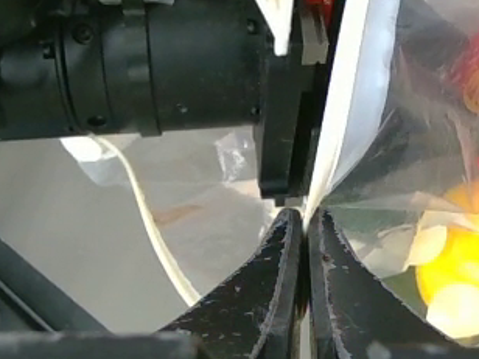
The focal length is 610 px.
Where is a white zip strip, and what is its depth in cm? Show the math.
Pixel: (361, 55)
Endpoints: (336, 46), (391, 57)
Apparent size = √((391 - 336)² + (57 - 46)²) = 56 px
True size ≈ 1.3 cm
Depth = focal length × true size / apparent size = 610 × 1.3 / 56 = 14.2 cm
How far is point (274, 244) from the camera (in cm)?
11.5
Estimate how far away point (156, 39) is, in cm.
17.6
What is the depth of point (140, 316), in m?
0.44
